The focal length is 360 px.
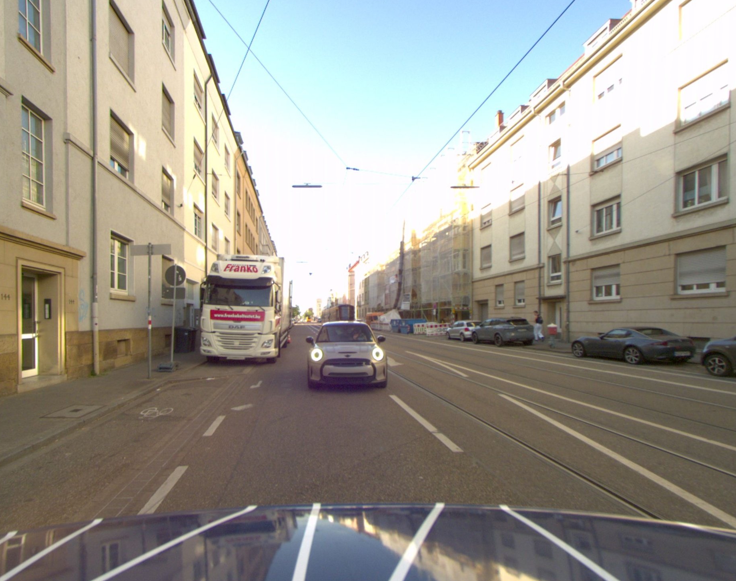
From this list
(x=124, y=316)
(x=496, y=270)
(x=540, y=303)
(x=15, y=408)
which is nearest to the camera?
(x=15, y=408)

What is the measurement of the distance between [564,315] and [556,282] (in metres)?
2.11

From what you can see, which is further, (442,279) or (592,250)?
(442,279)

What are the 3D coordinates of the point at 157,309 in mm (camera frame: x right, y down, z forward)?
(-7716, 686, 12209)

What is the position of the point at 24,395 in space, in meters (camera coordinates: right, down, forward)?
(-6.48, 1.95, 5.84)

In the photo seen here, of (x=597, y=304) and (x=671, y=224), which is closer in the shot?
(x=671, y=224)

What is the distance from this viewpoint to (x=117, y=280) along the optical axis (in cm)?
1012

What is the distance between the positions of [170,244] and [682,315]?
2022 centimetres

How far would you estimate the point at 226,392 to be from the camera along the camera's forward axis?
7.81 metres

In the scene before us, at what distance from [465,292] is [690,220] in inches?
752

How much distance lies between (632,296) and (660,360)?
20.5 ft

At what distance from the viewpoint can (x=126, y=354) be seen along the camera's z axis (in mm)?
9951

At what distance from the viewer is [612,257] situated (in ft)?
63.4

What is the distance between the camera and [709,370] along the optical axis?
11.1 metres

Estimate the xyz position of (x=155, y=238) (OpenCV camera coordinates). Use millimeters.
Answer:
(-7715, -1882, 12326)

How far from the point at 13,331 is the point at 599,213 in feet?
77.5

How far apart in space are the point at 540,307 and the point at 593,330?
4.10 meters

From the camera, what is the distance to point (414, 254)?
43603mm

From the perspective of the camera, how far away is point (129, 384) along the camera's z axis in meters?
7.85

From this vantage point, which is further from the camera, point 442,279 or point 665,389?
point 442,279

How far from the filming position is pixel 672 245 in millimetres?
16569

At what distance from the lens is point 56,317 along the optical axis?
6.92 metres

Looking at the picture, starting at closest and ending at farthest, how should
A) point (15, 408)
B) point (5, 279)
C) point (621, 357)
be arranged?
point (15, 408)
point (5, 279)
point (621, 357)
